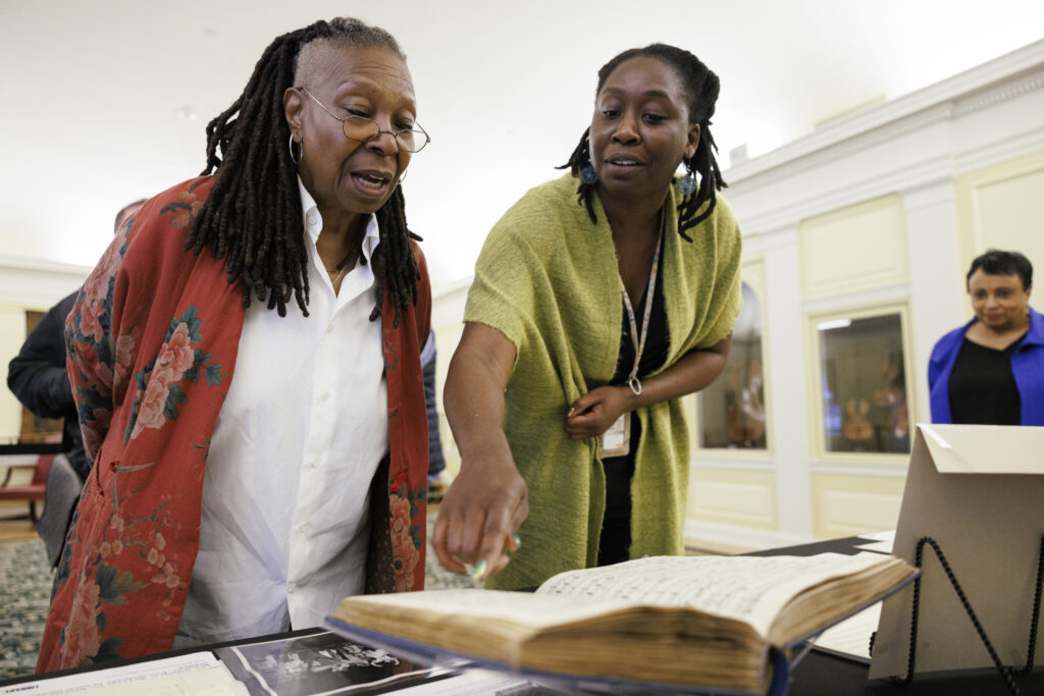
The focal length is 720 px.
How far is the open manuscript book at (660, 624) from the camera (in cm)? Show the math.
Edges: (327, 620), (864, 609)
Physical size ~ 27.7 cm
Apparent size = sqrt((864 - 327)**2 + (620 - 609)**2) = 537 px
Distance from the camera = focal length * physical size / apparent size = 720 * 27.7 / 537 = 37.1 cm
